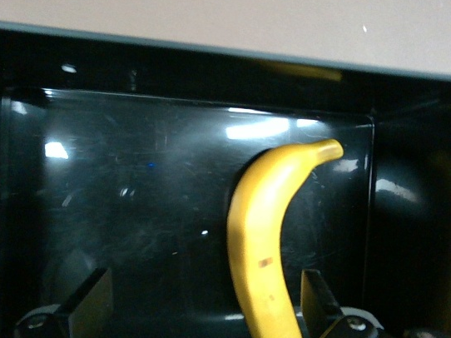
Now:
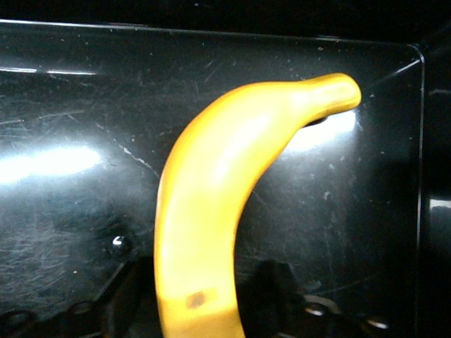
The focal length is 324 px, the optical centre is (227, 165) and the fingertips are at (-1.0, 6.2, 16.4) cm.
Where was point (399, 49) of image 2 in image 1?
[359, 117]
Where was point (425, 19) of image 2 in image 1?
[377, 109]
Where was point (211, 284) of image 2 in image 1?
[270, 255]
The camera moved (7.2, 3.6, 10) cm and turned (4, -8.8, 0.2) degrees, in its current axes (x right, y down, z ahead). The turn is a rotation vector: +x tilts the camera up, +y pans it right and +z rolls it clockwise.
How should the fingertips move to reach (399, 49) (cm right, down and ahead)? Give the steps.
In image 1: (359, 117)
Lens distortion: small
Without the rotation = (359, 117) rotated by (-4, 8.8, -0.2) degrees = (420, 136)
Shift in y = 136 − 49 = 87 px
Pixels from centre = 136 − 165 = -29 px
Depth = (focal length × move down − pixels from centre × move ahead) ÷ shift = (324 × 3.6 − (-29) × 10) ÷ 87 = (1166.4 − (-290)) ÷ 87 = 1456.4 ÷ 87 = 16.7 cm
Right of the camera ≈ 9.0 cm
Down from the camera ≈ -6.1 cm
Offset = (right, down, depth) − fingertips = (9.0, -6.1, 16.7) − (-1.0, 6.2, 16.4) = (10.0, -12.3, 0.3) cm
Between the fingers? no
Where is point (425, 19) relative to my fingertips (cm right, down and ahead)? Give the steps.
In image 1: (377, 109)
Lens distortion: small
Without the rotation = (377, 109) rotated by (-4, 8.8, -0.2) degrees = (440, 128)
Shift in y = 128 − 19 = 109 px
Pixels from centre = 128 − 165 = -37 px
Depth = (focal length × move down − pixels from centre × move ahead) ÷ shift = (324 × 3.6 − (-37) × 10) ÷ 109 = (1166.4 − (-370)) ÷ 109 = 1536.4 ÷ 109 = 14.1 cm
Right of the camera ≈ 8.8 cm
Down from the camera ≈ -6.5 cm
Offset = (right, down, depth) − fingertips = (8.8, -6.5, 14.1) − (-1.0, 6.2, 16.4) = (9.8, -12.7, -2.3) cm
Between the fingers? no
